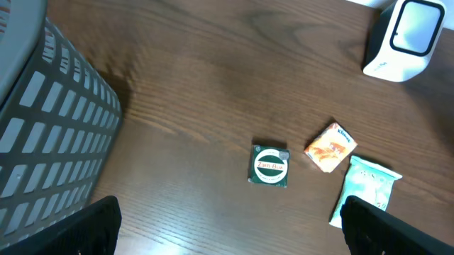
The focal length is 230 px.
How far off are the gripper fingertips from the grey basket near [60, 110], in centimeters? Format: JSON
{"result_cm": 19.4}
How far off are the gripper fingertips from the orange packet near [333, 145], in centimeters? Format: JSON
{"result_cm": 34.9}
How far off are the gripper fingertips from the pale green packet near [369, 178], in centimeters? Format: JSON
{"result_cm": 38.5}
